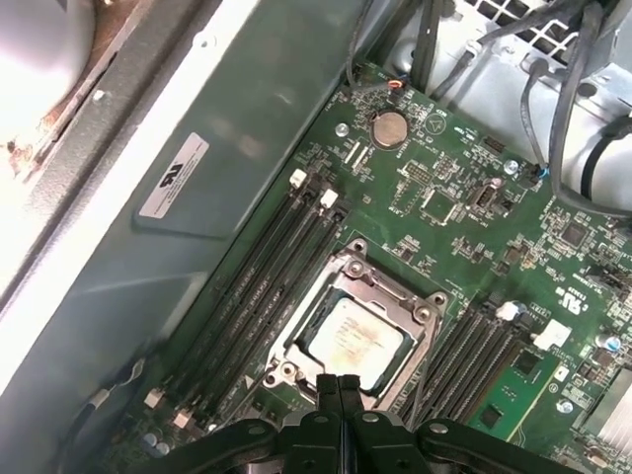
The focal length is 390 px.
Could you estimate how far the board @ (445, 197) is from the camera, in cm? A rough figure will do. It's 23cm away.
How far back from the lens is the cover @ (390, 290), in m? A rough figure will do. About 0.22m.
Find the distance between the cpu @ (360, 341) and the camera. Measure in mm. Close to 220mm.
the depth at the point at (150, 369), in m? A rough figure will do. Its depth is about 0.23m.
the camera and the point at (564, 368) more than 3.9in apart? yes
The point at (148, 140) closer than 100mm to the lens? yes
